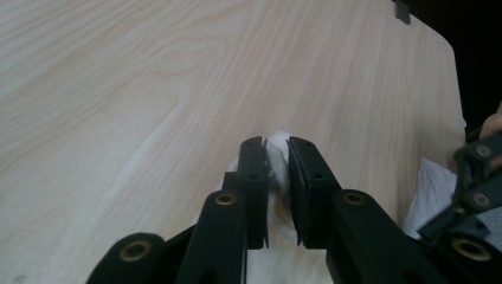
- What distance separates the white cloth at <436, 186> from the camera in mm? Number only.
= 194
